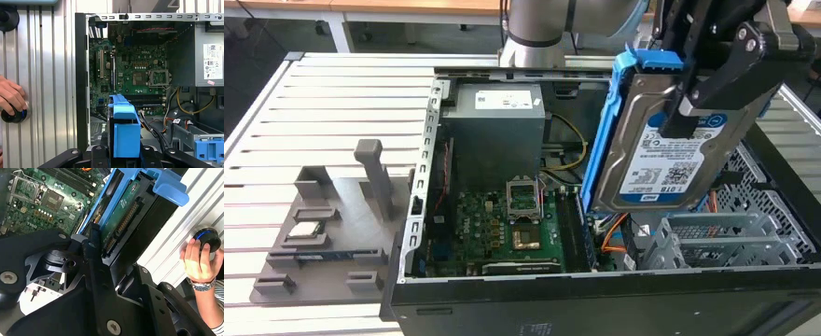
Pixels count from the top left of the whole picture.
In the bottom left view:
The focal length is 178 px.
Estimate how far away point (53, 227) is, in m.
0.45
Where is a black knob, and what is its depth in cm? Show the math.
Location: (205, 238)
Endpoints: (201, 229), (214, 251)
Apparent size = √((214 − 201)² + (251 − 229)²) = 26 px
Real size ≈ 6.6 cm
Depth = focal length × real size / apparent size = 178 × 6.6 / 26 = 45.2 cm
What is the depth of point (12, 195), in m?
0.39
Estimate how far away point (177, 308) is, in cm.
10.3
